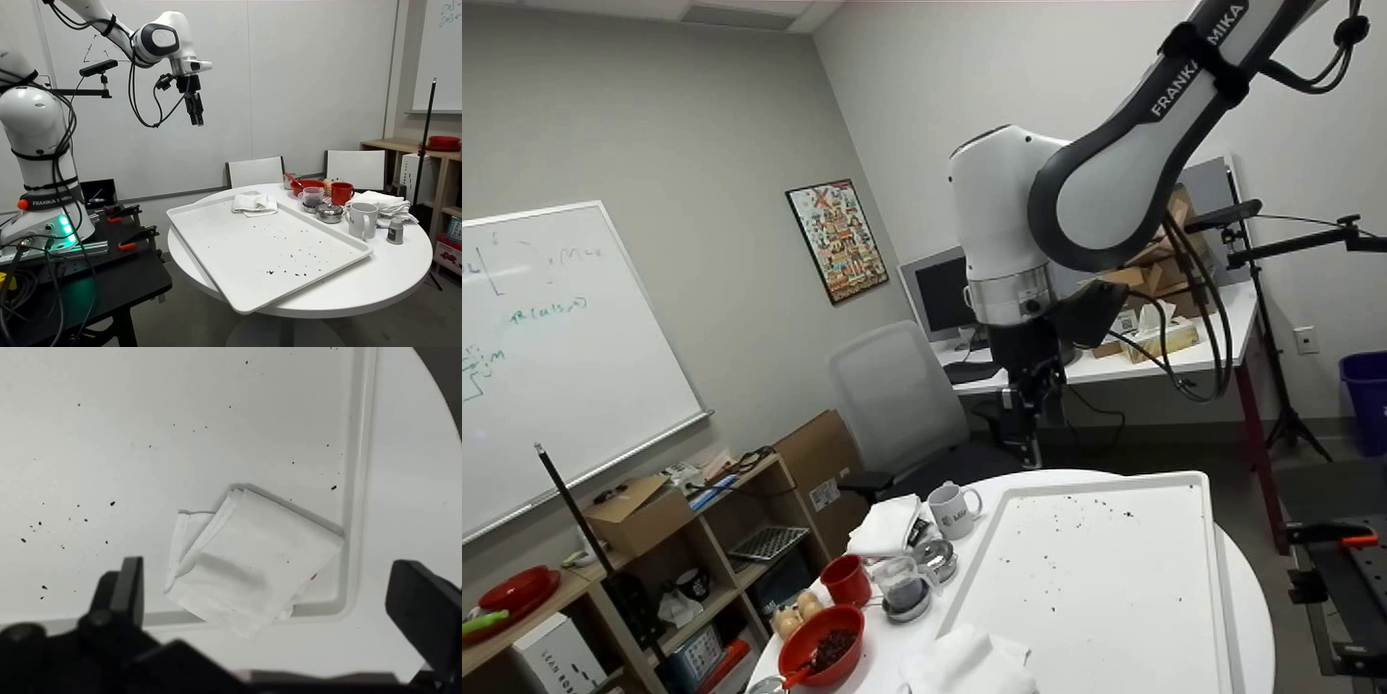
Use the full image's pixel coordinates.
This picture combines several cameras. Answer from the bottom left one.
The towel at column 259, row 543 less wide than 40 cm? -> yes
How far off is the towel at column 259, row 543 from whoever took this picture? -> 565 mm
